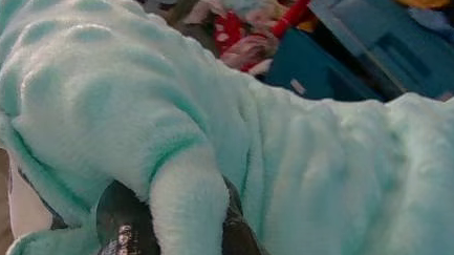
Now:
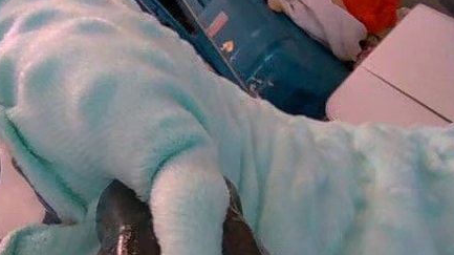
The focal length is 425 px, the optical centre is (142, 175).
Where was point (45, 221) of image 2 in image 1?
moved
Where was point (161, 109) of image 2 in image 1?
moved
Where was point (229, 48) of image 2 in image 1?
out of view
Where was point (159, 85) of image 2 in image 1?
moved
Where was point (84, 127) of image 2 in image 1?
moved
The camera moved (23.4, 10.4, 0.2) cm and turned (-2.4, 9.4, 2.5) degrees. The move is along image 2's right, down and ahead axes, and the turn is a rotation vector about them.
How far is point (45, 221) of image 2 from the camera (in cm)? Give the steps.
Same point in image 1: it moved, so can't triangulate
Depth ≈ 11.6 cm
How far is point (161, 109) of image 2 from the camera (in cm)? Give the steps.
Same point in image 1: it moved, so can't triangulate
Depth ≈ 8.3 cm
